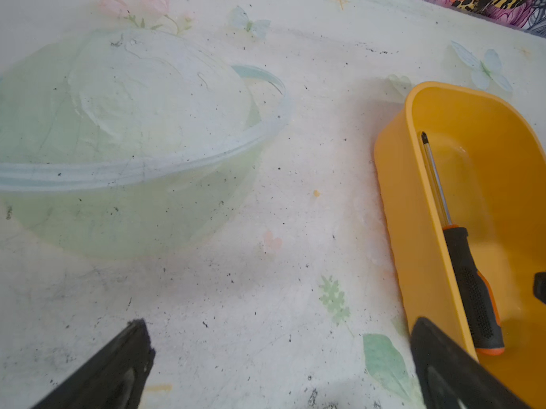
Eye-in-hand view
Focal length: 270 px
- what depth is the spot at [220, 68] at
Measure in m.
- 0.255m
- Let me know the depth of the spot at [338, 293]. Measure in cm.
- 22.1cm
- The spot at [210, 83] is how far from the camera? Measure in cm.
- 24.7cm
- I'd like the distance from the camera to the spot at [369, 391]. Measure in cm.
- 20.5cm
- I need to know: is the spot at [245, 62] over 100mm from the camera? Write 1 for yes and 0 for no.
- 1
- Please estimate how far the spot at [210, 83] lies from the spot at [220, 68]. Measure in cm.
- 2.0cm
